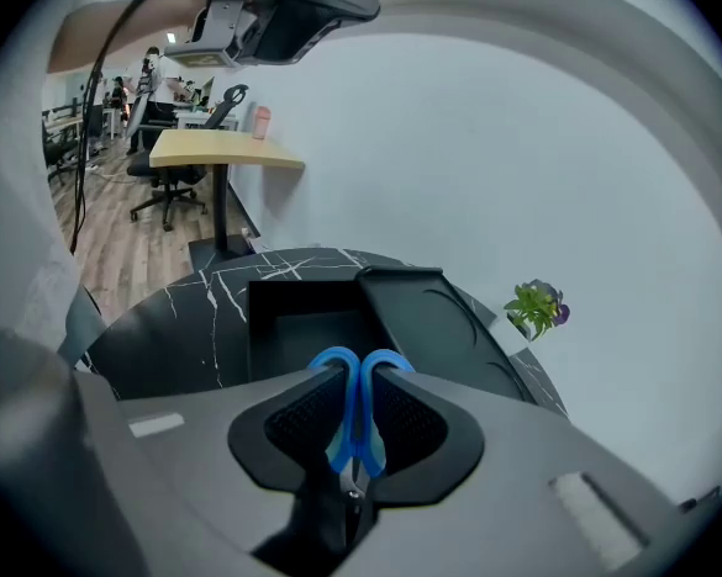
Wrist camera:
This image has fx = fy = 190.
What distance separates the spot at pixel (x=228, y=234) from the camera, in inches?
49.4 in.
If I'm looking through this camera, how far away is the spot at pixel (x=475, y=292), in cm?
47.0 cm.
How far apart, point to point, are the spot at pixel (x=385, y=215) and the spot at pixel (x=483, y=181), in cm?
30.9 cm.
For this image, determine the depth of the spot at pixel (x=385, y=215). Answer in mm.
584 mm.
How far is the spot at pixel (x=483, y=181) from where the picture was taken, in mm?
364 mm.
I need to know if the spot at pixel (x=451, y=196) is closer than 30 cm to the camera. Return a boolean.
False
